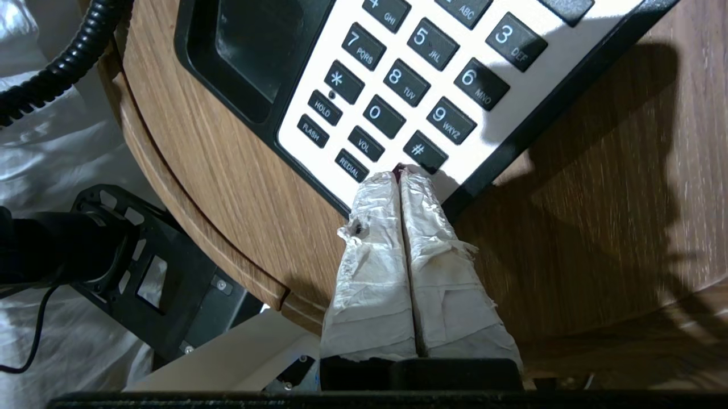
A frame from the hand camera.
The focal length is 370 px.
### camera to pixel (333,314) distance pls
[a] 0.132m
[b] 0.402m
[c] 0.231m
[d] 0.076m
[d]

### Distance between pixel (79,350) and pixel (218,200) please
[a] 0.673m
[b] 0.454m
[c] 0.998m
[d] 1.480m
[a]

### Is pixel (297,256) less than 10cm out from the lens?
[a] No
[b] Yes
[a]

